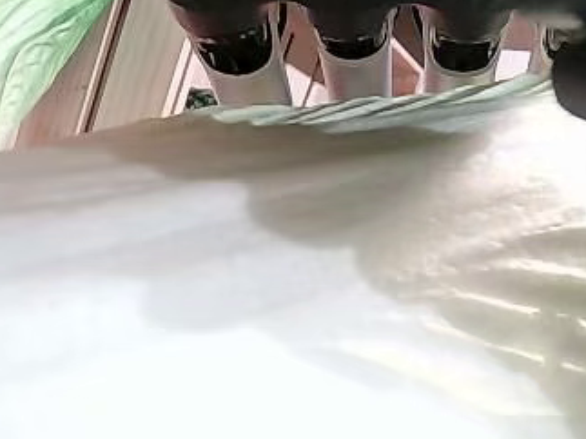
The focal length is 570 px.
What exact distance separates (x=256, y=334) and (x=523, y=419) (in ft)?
0.169

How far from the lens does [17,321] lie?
10.7 cm

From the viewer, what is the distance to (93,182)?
0.125 metres

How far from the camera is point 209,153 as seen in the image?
127 mm

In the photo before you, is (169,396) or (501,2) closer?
(501,2)

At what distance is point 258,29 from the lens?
0.380 feet

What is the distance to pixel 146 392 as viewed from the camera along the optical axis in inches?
3.96

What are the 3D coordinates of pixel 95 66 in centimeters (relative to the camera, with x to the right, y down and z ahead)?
(-15.4, -12.0, 52.9)

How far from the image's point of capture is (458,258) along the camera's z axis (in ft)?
0.352

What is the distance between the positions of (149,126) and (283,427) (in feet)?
0.243

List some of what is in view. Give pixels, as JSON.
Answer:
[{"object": "whitish stalk", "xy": [218, 378]}]

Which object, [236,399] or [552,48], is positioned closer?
[552,48]

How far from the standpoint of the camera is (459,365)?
9.8 cm

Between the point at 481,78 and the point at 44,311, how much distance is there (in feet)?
0.334

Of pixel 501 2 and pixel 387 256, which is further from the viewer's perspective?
pixel 387 256

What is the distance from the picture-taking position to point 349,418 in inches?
3.79

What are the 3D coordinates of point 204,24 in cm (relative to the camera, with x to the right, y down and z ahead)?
(-1.5, -3.4, 11.2)
